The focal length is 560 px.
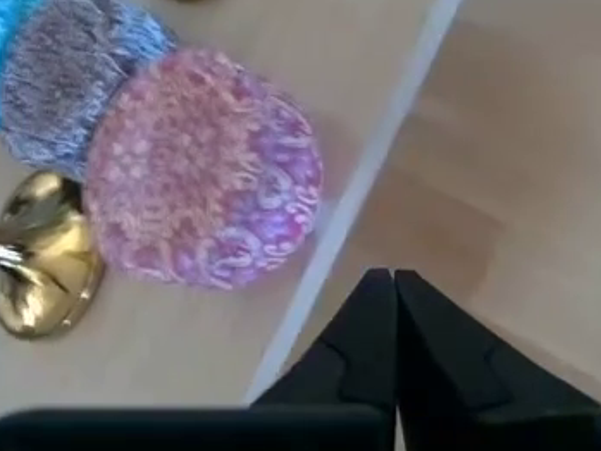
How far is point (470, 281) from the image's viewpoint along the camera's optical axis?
0.915ft

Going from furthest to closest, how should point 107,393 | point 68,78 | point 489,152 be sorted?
point 489,152 > point 107,393 > point 68,78

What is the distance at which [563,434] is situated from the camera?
0.134ft

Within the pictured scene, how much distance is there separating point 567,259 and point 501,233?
0.109 ft

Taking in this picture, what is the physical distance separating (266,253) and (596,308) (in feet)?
0.589

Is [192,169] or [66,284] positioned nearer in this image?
[192,169]

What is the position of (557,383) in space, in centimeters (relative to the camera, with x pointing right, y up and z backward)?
(3.0, -1.8, -6.3)

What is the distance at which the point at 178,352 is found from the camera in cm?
18.2

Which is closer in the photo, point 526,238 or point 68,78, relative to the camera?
point 68,78

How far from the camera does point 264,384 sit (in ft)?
0.546

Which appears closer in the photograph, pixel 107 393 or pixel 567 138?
pixel 107 393

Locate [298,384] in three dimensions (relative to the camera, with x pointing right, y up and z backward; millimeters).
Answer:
(0, -18, -64)

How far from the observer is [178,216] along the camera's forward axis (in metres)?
0.134

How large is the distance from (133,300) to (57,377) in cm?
4.5

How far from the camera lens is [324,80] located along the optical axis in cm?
16.8

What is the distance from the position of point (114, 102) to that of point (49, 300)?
9.1 cm

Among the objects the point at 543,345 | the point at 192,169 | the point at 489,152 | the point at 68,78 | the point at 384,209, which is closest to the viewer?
the point at 192,169

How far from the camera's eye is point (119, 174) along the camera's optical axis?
0.480ft

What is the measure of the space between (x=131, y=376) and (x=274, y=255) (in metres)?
0.080

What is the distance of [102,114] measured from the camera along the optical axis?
0.162 metres

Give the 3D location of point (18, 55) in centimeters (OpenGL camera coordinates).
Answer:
(-9.4, 5.7, -19.1)

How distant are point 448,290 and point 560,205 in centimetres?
6.9

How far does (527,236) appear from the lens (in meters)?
0.267
